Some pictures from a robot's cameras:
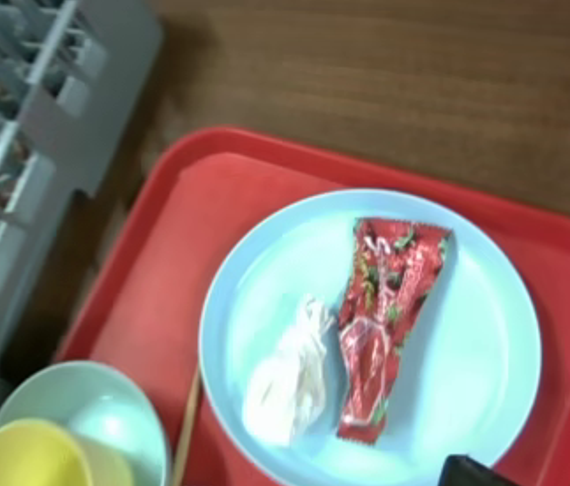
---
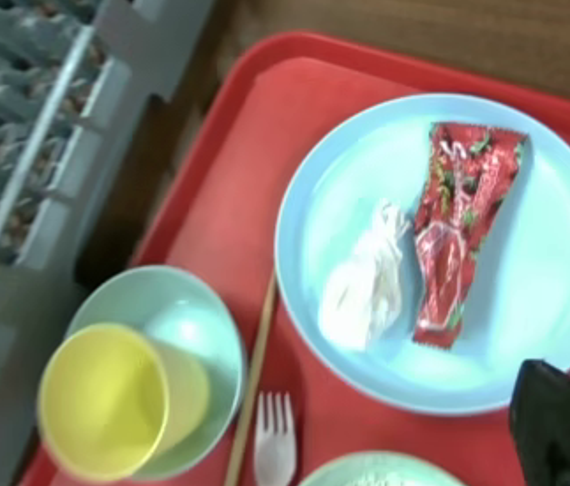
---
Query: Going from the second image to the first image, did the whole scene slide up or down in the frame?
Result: Down.
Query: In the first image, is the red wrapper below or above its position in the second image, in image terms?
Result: Below.
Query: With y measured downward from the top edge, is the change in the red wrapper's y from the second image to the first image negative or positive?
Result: Positive.
